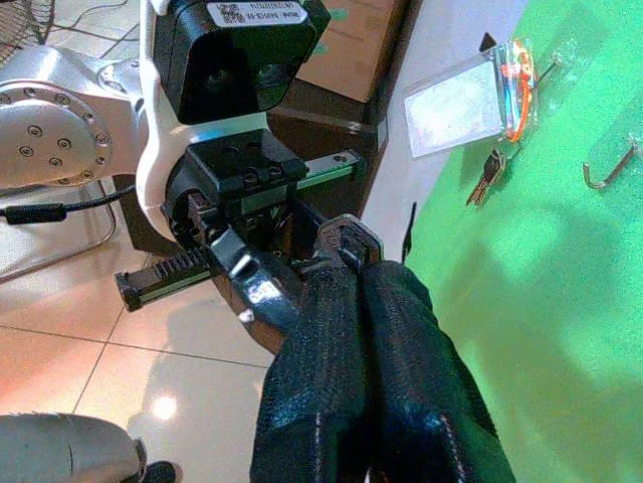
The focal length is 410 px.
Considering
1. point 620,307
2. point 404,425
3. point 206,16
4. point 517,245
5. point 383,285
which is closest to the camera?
point 404,425

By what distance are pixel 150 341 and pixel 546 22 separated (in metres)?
0.89

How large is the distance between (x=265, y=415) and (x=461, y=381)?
3.1cm

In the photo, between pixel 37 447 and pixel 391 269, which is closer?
pixel 391 269

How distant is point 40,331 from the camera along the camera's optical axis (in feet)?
2.80

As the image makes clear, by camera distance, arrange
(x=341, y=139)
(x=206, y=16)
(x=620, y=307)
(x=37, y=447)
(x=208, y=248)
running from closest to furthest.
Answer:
(x=206, y=16), (x=208, y=248), (x=620, y=307), (x=37, y=447), (x=341, y=139)

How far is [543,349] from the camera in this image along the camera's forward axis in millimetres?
226

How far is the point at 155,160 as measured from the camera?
0.504 feet

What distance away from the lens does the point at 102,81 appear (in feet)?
0.63

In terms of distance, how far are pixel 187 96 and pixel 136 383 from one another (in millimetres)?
860

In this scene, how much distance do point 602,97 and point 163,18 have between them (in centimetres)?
22.2

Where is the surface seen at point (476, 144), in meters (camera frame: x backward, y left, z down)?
(-0.355, -0.140, -0.086)

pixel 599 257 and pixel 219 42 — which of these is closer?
pixel 219 42

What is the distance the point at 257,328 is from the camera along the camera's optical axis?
11.9 centimetres

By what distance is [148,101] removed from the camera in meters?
0.14

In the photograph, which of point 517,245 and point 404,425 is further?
point 517,245

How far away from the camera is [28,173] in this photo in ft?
0.65

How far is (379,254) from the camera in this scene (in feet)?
0.34

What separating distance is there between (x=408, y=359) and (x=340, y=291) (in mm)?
21

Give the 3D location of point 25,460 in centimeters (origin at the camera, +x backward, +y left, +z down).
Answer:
(-33.8, 24.2, 18.1)

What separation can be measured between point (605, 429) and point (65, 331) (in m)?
0.96

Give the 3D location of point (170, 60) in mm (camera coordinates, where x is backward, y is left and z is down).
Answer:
(-123, 45, -55)

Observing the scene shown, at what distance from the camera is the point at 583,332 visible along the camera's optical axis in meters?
0.20
